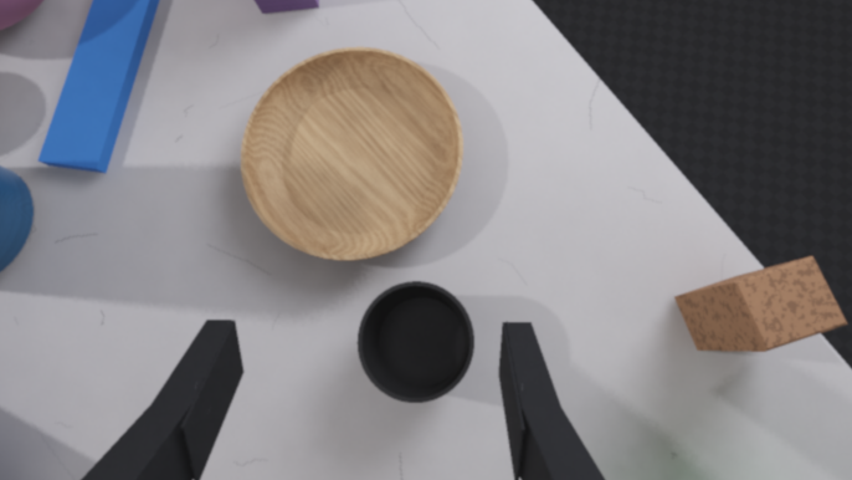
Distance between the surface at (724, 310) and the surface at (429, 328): 10 centimeters
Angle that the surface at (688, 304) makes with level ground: 90°
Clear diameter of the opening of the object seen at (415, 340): 4 centimeters
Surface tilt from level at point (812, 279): 0°
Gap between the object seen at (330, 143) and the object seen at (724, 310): 9 centimeters
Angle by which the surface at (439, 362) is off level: 0°
